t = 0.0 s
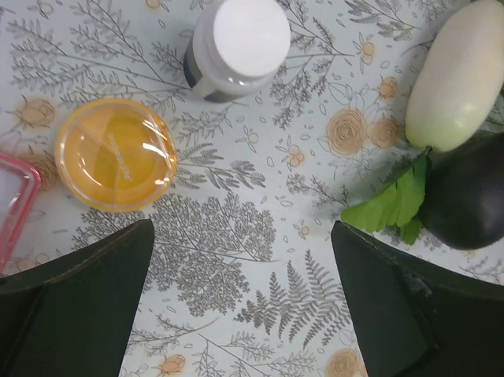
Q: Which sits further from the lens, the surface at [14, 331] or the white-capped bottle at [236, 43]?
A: the white-capped bottle at [236, 43]
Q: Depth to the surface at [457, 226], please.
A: about 0.245 m
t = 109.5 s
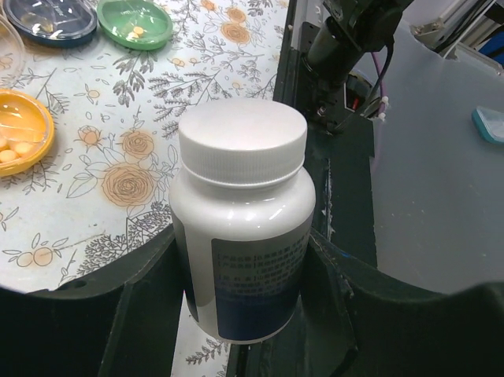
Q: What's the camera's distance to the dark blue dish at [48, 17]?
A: about 0.280 m
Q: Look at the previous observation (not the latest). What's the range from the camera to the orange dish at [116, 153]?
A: about 0.202 m
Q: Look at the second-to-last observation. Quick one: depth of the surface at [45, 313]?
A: about 0.072 m
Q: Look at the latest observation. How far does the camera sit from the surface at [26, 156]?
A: about 0.215 m
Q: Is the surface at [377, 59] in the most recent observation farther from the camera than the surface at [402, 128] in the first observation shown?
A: yep
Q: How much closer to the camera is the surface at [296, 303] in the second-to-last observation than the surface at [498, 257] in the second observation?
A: 0.083 m
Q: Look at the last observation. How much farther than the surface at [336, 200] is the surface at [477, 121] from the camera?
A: about 0.180 m
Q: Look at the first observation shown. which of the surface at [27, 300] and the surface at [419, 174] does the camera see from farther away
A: the surface at [419, 174]
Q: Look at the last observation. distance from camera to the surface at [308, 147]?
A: about 0.344 m
